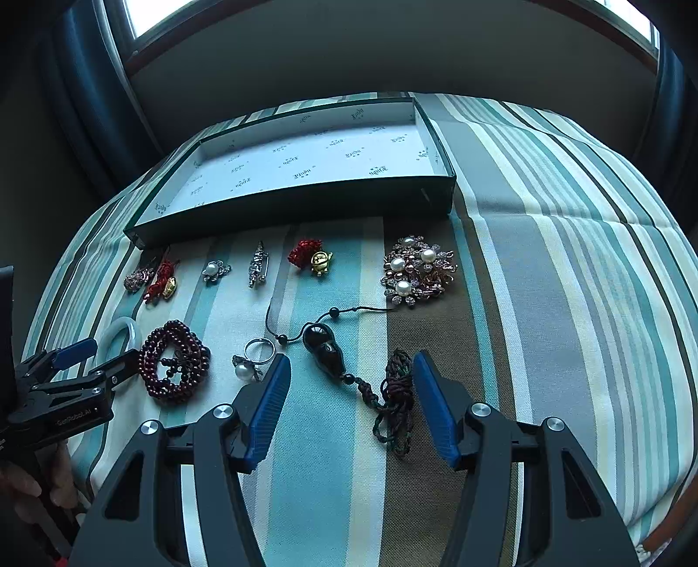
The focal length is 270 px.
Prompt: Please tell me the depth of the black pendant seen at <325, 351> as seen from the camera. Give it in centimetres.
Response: 13.3 centimetres

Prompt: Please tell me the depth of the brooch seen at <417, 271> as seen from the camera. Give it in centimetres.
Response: 16.1 centimetres

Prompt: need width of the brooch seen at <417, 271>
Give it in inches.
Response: 1.9 inches

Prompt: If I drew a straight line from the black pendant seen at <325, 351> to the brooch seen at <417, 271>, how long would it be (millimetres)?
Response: 74 millimetres

